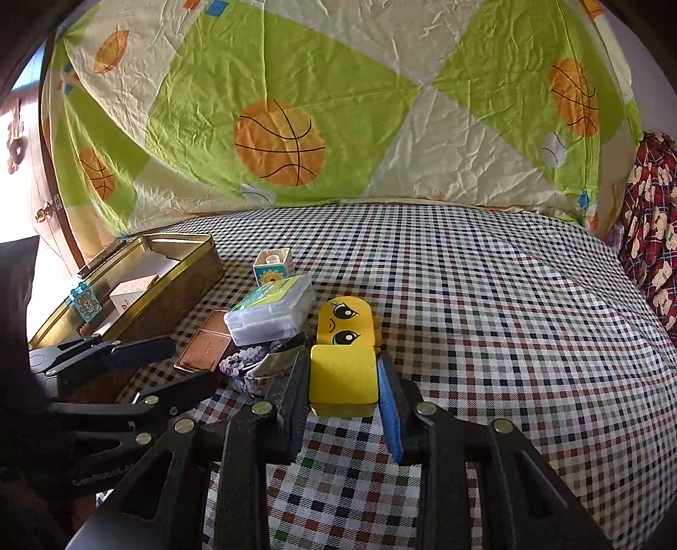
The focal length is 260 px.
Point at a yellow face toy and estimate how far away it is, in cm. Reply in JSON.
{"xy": [344, 320], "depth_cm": 17.0}
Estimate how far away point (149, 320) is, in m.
0.197
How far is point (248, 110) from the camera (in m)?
0.327
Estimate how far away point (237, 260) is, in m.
0.327
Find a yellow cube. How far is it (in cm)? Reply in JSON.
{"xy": [344, 377], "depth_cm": 10.7}
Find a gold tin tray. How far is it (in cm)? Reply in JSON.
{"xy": [182, 287], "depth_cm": 23.5}
